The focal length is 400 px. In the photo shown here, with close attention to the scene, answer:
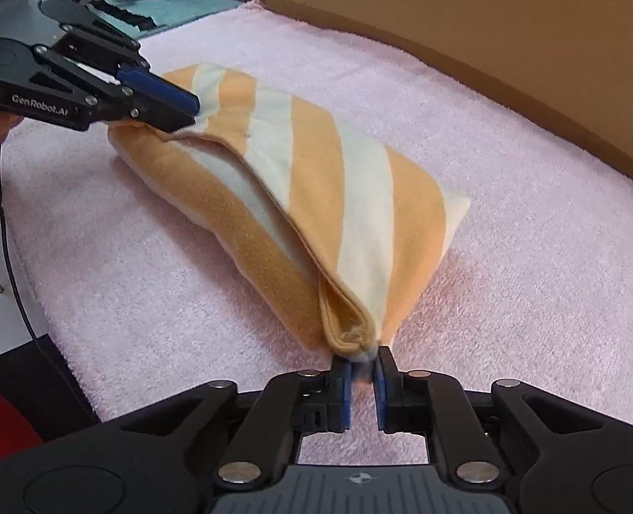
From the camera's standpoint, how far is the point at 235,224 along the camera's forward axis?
17.9 centimetres

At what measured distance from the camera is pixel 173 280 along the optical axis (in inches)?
9.15

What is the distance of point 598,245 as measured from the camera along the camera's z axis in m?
0.266

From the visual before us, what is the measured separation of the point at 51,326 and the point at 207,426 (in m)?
0.194

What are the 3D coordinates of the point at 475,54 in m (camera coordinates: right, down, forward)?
(0.161, -0.213, 0.361)

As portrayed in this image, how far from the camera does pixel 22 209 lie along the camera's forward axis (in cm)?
27.4

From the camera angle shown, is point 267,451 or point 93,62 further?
point 93,62

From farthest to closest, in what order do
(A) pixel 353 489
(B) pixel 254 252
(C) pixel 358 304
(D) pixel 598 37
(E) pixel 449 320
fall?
(D) pixel 598 37 → (E) pixel 449 320 → (B) pixel 254 252 → (C) pixel 358 304 → (A) pixel 353 489

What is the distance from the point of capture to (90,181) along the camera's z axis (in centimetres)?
29.5

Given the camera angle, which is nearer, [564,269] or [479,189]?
[564,269]

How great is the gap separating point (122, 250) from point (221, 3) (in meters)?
0.583

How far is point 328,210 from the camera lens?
0.563ft

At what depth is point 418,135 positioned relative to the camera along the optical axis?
1.164 ft

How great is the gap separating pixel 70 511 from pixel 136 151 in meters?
0.238

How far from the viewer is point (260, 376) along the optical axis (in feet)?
0.635

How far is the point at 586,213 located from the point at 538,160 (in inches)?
3.10

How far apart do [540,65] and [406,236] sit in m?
0.289

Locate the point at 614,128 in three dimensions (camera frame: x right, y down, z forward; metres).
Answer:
(0.280, -0.125, 0.296)

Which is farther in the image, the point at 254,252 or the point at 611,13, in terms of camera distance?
the point at 611,13

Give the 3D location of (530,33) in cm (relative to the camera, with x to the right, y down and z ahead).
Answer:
(19.7, -21.5, 30.3)

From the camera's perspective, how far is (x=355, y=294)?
0.148 m

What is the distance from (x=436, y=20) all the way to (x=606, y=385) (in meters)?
0.381

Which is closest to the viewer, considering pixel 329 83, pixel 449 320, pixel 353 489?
pixel 353 489
